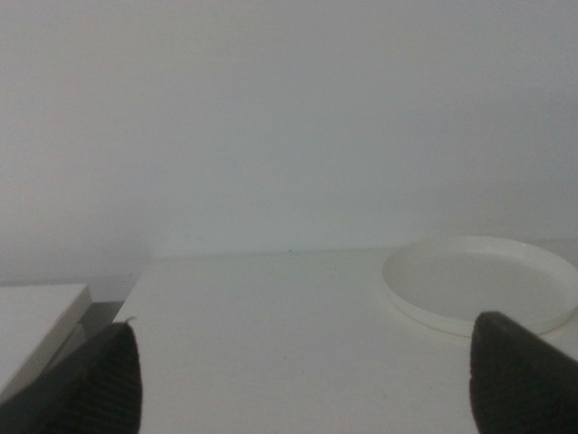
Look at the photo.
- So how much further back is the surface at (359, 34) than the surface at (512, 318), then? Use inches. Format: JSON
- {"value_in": 3.1}
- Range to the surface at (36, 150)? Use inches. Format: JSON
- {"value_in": 24.4}
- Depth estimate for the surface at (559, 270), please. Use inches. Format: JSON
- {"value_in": 21.6}
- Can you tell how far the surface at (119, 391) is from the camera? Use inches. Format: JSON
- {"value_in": 4.1}
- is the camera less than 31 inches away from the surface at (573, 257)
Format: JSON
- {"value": true}
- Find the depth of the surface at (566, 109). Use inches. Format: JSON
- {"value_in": 23.2}
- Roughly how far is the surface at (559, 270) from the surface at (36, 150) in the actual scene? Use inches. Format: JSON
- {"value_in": 22.7}
